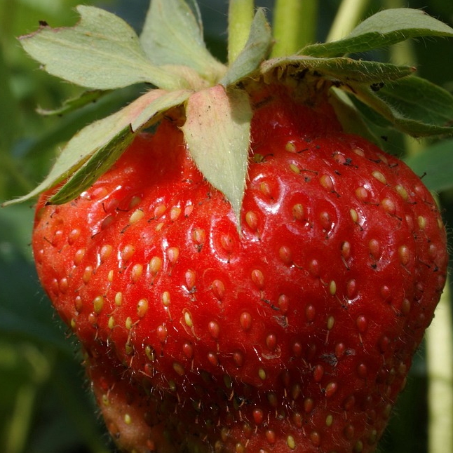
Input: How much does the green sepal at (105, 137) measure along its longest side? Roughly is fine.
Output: 19 mm.
